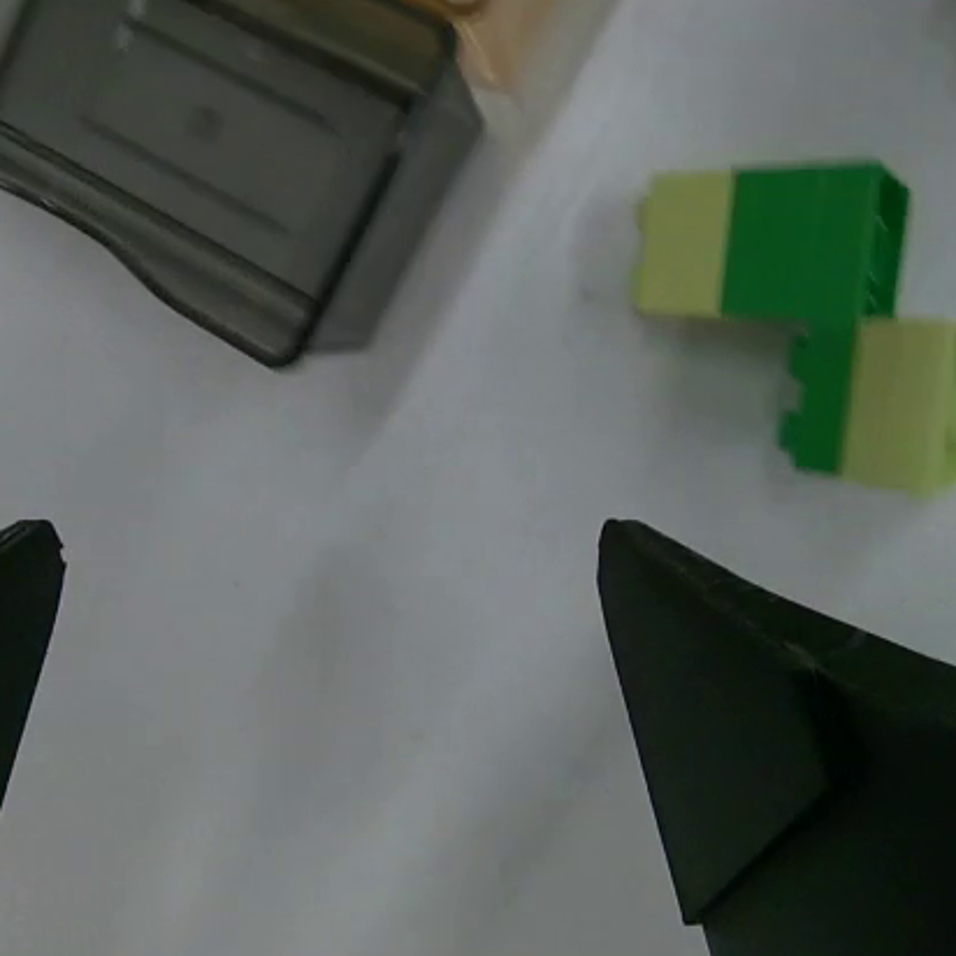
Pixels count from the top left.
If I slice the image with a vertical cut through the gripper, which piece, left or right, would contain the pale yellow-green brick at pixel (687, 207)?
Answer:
right
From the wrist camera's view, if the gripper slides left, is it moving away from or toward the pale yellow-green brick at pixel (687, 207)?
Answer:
away from
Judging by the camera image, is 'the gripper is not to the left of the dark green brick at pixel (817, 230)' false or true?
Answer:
false
